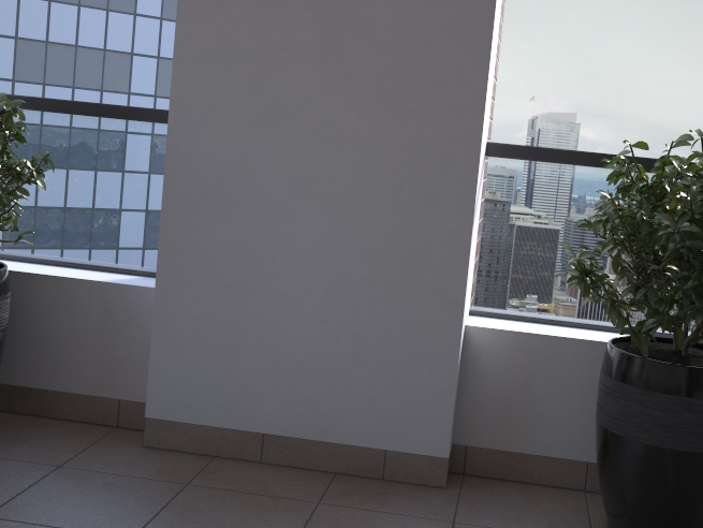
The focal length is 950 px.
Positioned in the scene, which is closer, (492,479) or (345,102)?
(345,102)

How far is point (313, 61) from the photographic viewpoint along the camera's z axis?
2.95 meters

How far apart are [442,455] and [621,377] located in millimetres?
662

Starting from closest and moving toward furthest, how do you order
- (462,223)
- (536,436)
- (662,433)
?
1. (662,433)
2. (462,223)
3. (536,436)

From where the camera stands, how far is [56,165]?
139 inches

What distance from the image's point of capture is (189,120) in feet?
10.00

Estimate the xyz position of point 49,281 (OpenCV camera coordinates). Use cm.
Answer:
(-103, 6, 336)

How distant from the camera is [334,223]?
3001 mm

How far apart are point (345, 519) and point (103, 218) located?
147cm

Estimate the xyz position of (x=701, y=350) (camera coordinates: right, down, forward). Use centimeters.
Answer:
(108, 27, 288)

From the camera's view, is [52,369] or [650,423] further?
[52,369]

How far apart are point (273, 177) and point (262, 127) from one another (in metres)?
0.16

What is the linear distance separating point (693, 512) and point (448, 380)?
814 mm

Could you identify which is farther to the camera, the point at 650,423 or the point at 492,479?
the point at 492,479

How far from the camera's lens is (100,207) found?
11.5 ft

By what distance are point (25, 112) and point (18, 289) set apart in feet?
2.13

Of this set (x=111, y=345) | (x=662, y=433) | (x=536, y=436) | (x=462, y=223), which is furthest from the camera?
(x=111, y=345)

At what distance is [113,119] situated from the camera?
3459 mm

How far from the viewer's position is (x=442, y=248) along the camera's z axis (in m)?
2.94

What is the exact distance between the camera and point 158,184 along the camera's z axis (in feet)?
11.3

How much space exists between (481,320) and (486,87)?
32.0 inches

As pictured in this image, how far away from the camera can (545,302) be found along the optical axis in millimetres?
3247

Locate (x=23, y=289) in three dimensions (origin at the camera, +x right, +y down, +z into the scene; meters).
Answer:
(-1.13, 0.08, 3.38)
